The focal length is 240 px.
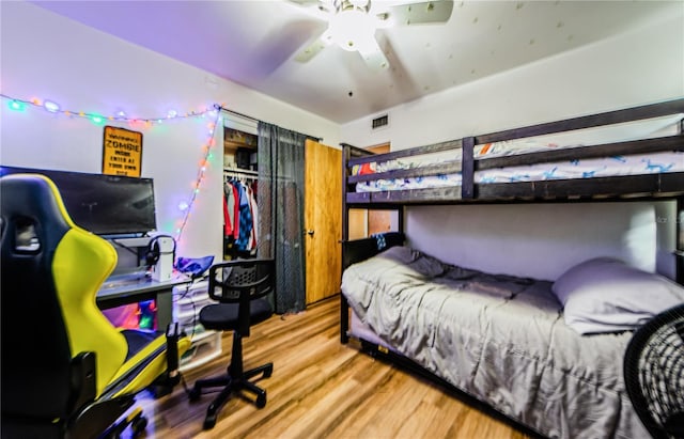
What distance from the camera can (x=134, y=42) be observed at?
199 centimetres

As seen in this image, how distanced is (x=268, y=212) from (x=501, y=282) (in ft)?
7.82

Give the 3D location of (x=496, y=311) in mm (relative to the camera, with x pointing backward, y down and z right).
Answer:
(-1413, 538, 905)

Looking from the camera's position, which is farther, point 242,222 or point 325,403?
point 242,222

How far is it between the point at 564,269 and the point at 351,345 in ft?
6.41

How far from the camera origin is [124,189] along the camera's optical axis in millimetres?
1718

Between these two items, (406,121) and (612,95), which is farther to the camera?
(406,121)

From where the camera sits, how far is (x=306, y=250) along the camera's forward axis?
3.03 meters

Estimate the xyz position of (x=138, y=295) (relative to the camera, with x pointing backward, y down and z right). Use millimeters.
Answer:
(-1416, 445, -1195)

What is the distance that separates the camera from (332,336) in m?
2.27

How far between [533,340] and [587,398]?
268mm

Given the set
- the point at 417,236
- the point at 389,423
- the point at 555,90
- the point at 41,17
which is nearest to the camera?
the point at 389,423

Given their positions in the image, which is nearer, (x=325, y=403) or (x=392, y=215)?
(x=325, y=403)

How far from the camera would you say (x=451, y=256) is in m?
2.70

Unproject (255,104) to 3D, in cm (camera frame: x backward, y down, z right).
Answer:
(-276, -132, -99)

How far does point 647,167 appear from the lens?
114 centimetres

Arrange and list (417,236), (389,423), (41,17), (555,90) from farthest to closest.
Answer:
(417,236)
(555,90)
(41,17)
(389,423)

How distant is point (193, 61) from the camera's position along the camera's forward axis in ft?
7.35

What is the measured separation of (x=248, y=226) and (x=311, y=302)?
1.25 metres

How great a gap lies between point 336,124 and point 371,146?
710 mm

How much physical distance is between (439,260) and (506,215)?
2.66 feet

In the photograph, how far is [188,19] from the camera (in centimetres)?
175

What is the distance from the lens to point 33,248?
722 mm
